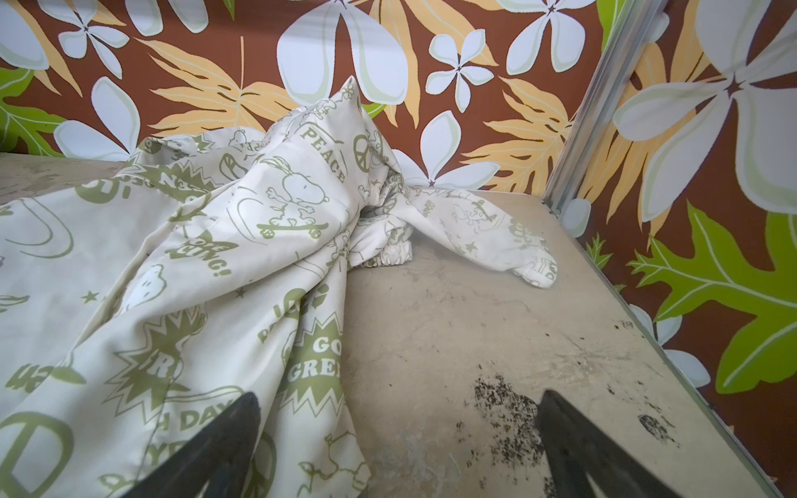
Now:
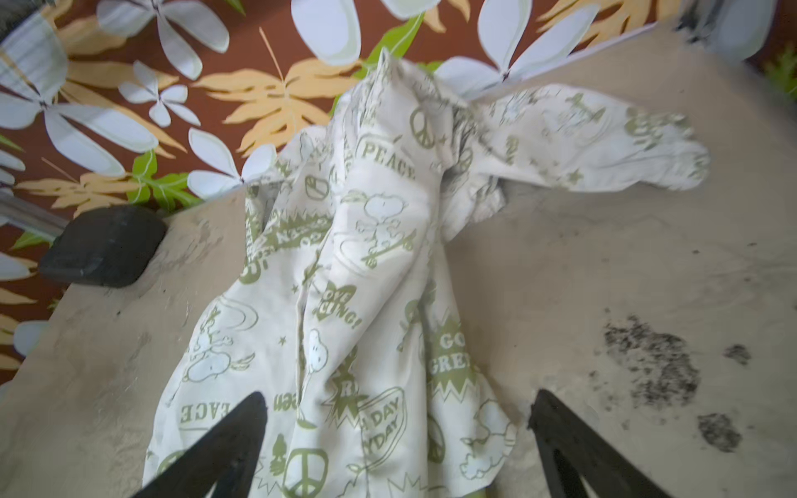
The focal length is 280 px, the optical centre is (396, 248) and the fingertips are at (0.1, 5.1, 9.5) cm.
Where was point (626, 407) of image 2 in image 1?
[485, 463]
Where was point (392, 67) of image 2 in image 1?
[355, 92]
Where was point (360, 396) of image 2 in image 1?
[176, 384]
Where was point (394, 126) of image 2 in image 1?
[340, 133]
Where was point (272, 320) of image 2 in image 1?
[92, 265]
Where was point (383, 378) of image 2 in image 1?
[223, 369]
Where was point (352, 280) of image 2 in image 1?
[236, 240]
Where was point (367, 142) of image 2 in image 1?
[311, 128]
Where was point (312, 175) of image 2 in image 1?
[233, 157]
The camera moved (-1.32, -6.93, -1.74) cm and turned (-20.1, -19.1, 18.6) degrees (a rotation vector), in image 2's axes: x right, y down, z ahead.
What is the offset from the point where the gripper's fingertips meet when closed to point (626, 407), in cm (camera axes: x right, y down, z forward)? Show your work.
Same point in image 1: (485, 463)
Lens distortion: small
Corrected for the turn = (485, 463) rotated by (20.1, 19.1, -18.6) degrees = (631, 311)
Parallax in y = 311 - 407 = -96 px
Pixels from centre = 311 - 248 = 63 px
Depth = (focal length × move down - pixels from centre × move ahead) / parallax = (280 × (-6.93) - 63 × (-1.74)) / (-96) = (-1940.4 - (-109.62)) / (-96) = -1830.78 / (-96) = 19.1 cm
Right of the camera ≈ 15.8 cm
Down from the camera ≈ 10.2 cm
Offset = (right, down, depth) - fingertips = (15.8, 10.2, 19.1) - (0.1, 5.1, 9.5) = (15.7, 5.1, 9.6) cm
Is that point where the fingertips would close? no
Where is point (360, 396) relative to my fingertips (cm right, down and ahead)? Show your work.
Same point in image 1: (176, 384)
Lens distortion: small
Corrected for the turn = (176, 384) rotated by (20.1, 19.1, -18.6) degrees = (339, 300)
Parallax in y = 300 - 396 = -96 px
Pixels from centre = 300 - 248 = 52 px
Depth = (focal length × move down - pixels from centre × move ahead) / parallax = (280 × (-6.93) - 52 × (-1.74)) / (-96) = (-1940.4 - (-90.48)) / (-96) = -1849.92 / (-96) = 19.3 cm
Right of the camera ≈ -2.5 cm
Down from the camera ≈ 9.6 cm
Offset = (right, down, depth) - fingertips = (-2.5, 9.6, 19.3) - (0.1, 5.1, 9.5) = (-2.6, 4.5, 9.8) cm
Is that point where the fingertips would close? no
